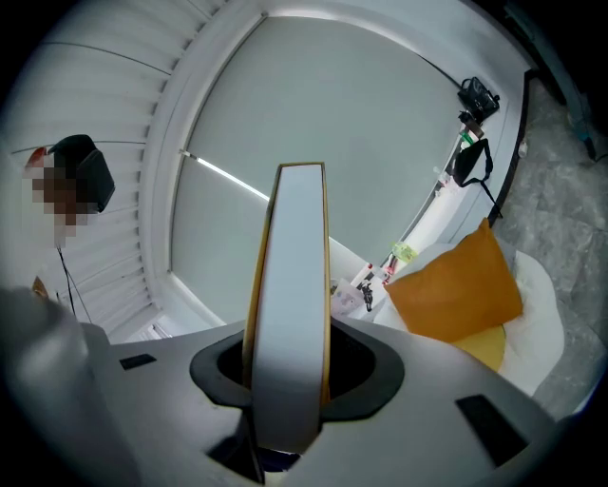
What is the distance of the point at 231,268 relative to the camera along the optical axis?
1.270m

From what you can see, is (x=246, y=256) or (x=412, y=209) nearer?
(x=412, y=209)

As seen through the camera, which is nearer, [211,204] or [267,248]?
[267,248]

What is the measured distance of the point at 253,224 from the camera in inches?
43.15

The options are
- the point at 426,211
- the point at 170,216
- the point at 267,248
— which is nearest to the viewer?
the point at 267,248

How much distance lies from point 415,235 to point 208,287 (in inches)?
78.73

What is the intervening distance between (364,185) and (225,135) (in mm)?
1120

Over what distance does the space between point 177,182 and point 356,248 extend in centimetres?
180.9

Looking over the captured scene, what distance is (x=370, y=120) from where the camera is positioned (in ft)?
2.206

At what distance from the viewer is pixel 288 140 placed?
82.8cm

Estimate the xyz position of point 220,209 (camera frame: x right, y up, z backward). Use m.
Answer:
(-0.712, 0.284, -1.122)

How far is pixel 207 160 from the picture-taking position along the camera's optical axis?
1005mm

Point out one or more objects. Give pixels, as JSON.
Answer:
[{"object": "orange cushion", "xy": [455, 290]}, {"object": "dark bag", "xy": [471, 158]}]

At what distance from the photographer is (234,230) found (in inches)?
45.27

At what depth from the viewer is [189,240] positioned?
1.312 m

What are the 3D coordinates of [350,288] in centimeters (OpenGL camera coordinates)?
(33.9, -33.5, -99.4)

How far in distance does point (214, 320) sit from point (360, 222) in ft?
6.460

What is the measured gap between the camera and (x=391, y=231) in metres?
0.853
